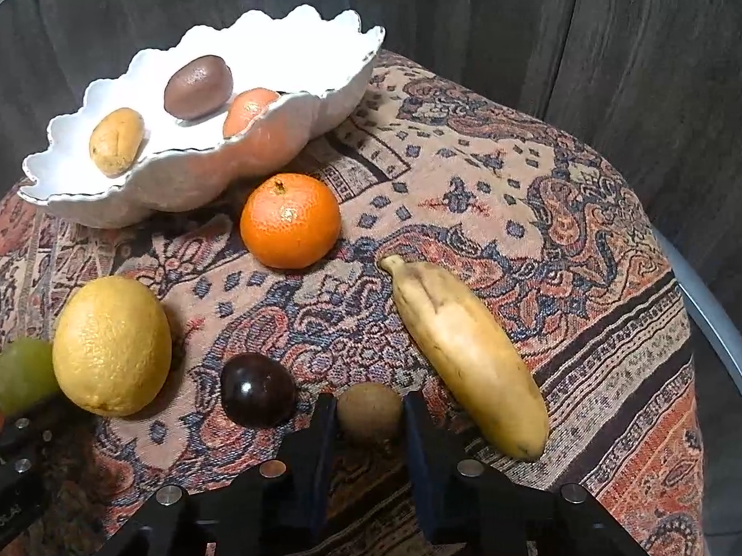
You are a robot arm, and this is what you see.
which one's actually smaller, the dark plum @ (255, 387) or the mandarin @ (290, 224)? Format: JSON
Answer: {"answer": "dark plum"}
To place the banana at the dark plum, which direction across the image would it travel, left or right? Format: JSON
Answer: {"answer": "left"}
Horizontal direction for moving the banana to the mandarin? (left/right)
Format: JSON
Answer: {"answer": "left"}
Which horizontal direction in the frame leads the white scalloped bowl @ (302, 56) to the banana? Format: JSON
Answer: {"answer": "right"}
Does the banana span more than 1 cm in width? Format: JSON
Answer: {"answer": true}
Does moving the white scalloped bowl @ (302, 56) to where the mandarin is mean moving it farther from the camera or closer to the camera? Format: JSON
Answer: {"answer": "closer"}
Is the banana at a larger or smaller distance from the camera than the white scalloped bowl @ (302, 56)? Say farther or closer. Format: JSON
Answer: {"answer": "closer"}
